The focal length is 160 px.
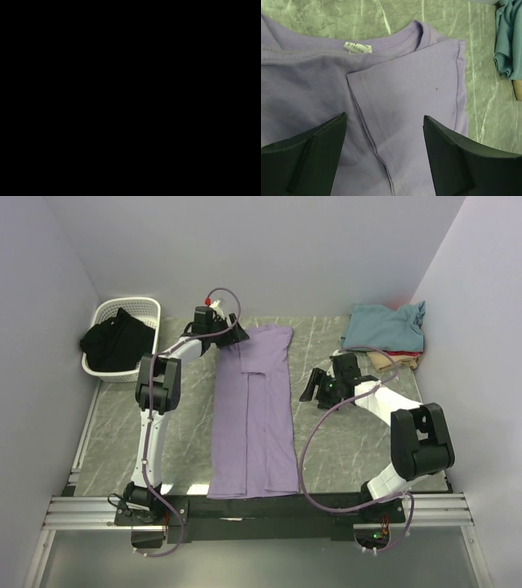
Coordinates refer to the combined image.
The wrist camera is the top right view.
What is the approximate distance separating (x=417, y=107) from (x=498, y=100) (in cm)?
29.4

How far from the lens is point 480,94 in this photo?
0.343 m

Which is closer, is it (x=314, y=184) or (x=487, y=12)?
(x=314, y=184)

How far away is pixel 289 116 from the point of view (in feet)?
0.417

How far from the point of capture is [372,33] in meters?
0.188

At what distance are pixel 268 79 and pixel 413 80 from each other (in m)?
0.156

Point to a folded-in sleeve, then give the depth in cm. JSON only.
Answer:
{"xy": [416, 85], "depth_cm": 21.9}

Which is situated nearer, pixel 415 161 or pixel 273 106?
pixel 273 106

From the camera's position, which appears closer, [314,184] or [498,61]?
[314,184]

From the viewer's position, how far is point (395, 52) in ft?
0.662

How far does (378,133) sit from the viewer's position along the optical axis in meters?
0.177

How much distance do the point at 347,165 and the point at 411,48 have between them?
16.4 cm

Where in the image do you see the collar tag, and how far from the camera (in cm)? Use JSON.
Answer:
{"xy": [358, 47], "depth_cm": 16.6}

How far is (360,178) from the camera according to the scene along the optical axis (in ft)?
0.547

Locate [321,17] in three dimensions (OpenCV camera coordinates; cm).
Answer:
(-6.7, -7.9, 15.3)

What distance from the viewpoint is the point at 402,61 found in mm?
205

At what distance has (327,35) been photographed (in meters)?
0.156

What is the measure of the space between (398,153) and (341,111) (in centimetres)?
9.2

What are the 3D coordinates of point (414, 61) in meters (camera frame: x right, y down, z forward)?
(0.032, -0.050, 0.216)
